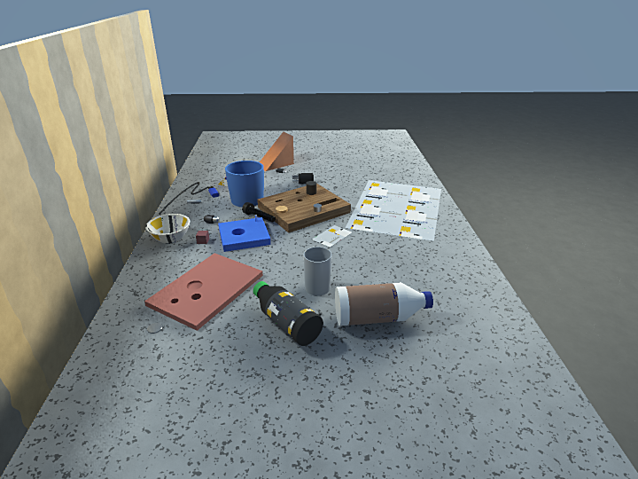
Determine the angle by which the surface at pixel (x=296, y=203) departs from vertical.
88 deg.
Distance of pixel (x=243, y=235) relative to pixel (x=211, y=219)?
11.9 cm.
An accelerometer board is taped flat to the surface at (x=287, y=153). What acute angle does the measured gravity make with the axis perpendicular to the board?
90 deg.
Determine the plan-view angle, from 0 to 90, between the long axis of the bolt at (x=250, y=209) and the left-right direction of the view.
40 deg.
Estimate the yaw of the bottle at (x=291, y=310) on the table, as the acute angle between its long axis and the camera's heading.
40 deg.
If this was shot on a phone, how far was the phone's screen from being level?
59 deg.
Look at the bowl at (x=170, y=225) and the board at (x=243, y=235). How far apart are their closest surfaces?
6.6 cm.
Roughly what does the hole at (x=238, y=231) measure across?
3.1 cm.
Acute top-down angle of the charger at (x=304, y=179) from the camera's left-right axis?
6 deg.
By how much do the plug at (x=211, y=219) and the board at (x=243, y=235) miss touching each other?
2.3 cm.
